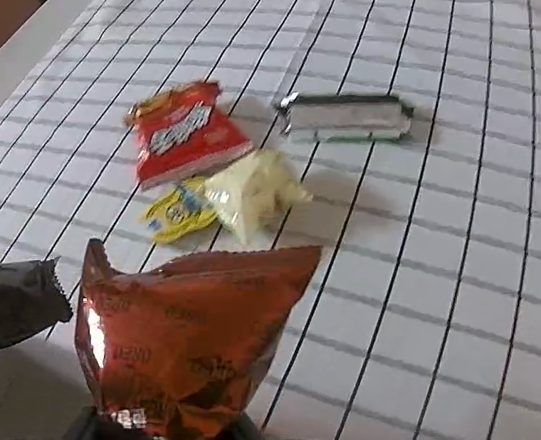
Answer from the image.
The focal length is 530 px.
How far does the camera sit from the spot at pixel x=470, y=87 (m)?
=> 0.49
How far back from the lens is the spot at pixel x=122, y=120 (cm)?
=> 53
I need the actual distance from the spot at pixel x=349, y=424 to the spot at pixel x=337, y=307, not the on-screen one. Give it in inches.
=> 3
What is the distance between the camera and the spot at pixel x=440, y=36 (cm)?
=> 54
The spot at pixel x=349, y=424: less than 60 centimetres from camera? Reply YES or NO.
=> YES
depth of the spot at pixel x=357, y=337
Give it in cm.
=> 35
